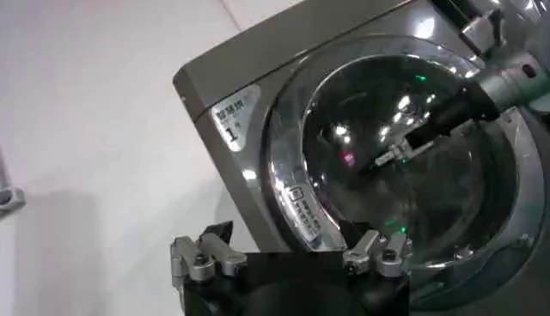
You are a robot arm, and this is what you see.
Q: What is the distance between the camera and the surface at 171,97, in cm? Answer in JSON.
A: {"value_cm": 146.6}
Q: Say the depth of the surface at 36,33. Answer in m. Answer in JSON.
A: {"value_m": 1.579}
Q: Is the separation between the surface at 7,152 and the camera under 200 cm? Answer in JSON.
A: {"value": true}
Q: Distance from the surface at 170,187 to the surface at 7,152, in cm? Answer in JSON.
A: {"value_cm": 83.0}
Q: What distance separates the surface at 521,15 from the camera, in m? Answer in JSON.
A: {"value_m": 0.705}
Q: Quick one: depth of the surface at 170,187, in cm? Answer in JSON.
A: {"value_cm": 132.1}
